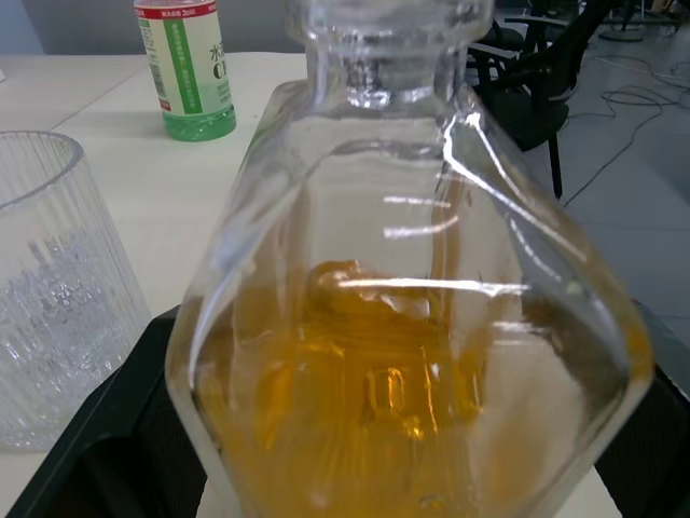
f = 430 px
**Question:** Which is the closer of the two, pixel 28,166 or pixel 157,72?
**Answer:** pixel 28,166

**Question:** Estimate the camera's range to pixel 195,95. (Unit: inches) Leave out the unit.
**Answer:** 13.7

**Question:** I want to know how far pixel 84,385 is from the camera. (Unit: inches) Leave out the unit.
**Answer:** 5.5

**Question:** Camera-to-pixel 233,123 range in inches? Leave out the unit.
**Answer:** 15.0

